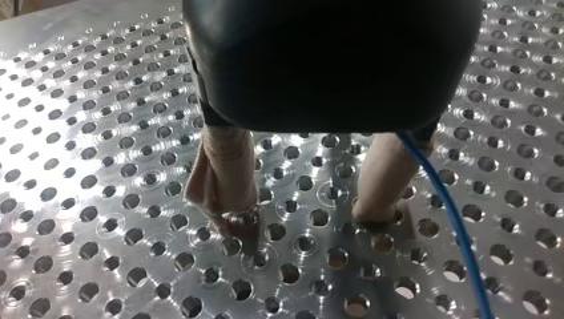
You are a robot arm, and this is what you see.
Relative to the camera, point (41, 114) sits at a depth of 23.7 centimeters.
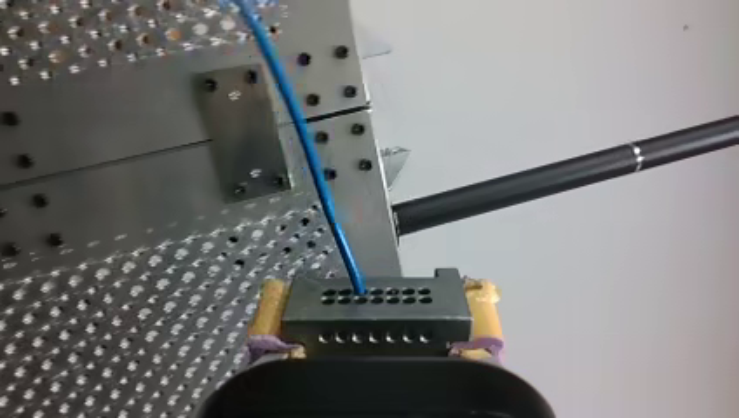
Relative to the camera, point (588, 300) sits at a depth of 55.0 centimeters.
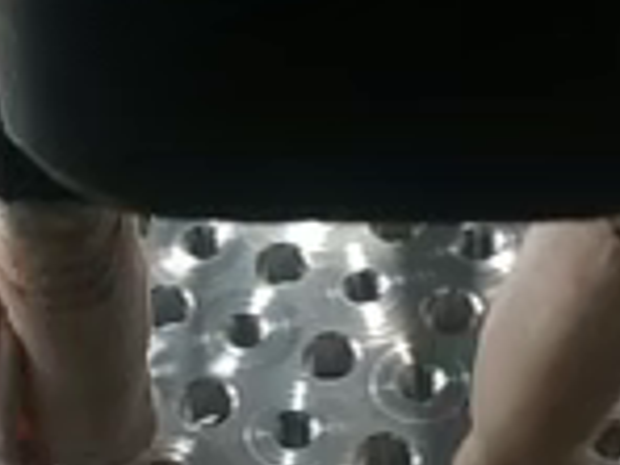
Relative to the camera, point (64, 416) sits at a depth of 14.6 centimeters.
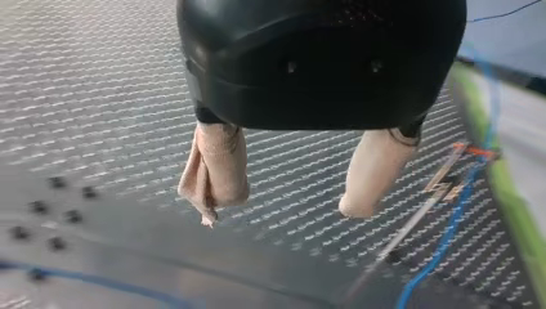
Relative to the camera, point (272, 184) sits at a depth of 45.0 centimeters.
